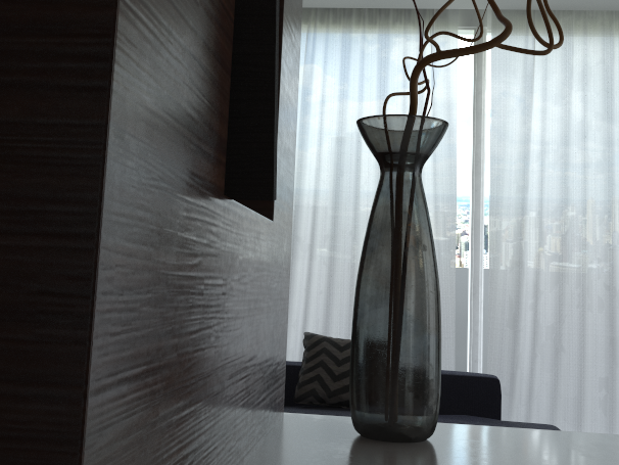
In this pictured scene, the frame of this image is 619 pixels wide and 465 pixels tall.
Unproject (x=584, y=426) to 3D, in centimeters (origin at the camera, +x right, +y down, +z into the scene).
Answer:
(150, 105, 510)

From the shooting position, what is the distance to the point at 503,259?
17.1 ft

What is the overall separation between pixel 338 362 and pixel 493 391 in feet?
2.56

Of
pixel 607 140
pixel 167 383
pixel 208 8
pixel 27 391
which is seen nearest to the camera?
pixel 27 391

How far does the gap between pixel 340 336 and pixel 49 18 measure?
498 cm

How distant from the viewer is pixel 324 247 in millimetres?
5374

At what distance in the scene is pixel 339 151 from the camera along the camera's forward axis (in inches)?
210

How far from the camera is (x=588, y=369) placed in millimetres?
5127

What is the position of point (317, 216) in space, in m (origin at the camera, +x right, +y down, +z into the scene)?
(0.04, -0.10, 5.35)

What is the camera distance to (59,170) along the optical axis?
39cm

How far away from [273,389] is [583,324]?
4423 millimetres

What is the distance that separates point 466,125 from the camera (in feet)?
17.8

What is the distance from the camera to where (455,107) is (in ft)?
17.4

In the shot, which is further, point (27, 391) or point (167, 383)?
point (167, 383)

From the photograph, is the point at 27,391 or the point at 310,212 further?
the point at 310,212

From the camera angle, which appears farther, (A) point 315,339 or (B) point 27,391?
(A) point 315,339

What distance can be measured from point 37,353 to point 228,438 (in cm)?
36

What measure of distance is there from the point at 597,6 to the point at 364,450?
473 centimetres

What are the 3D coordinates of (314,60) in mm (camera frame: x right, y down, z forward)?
(28, -1035, 5378)

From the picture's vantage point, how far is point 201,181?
58 cm

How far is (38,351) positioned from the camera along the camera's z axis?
387 mm

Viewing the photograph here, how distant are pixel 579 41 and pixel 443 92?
84 cm

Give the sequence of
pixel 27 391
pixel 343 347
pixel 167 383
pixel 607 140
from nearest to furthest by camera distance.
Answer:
1. pixel 27 391
2. pixel 167 383
3. pixel 343 347
4. pixel 607 140
